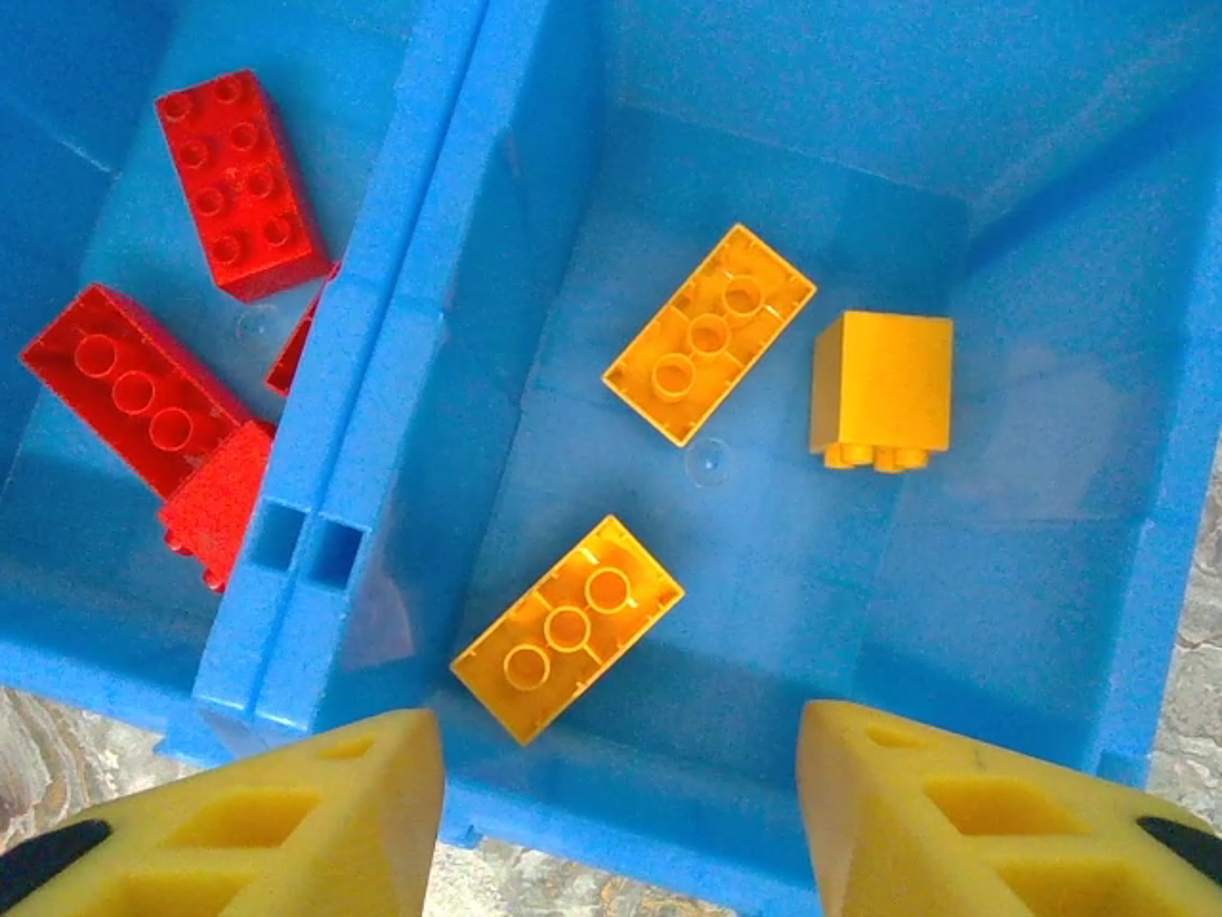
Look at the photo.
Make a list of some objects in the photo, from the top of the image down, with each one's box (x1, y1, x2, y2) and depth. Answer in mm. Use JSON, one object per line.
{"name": "blue plastic bin", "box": [0, 0, 483, 755], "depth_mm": 223}
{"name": "blue plastic bin", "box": [231, 0, 1222, 913], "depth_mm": 208}
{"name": "red toy brick", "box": [157, 71, 330, 302], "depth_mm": 229}
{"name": "yellow toy brick", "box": [603, 225, 817, 447], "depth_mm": 226}
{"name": "red toy brick", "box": [265, 262, 340, 397], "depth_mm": 221}
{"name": "red toy brick", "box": [21, 285, 250, 499], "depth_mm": 222}
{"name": "yellow toy brick", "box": [810, 311, 953, 472], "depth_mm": 212}
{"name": "red toy brick", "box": [158, 422, 273, 592], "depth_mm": 206}
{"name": "yellow toy brick", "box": [451, 516, 684, 745], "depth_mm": 214}

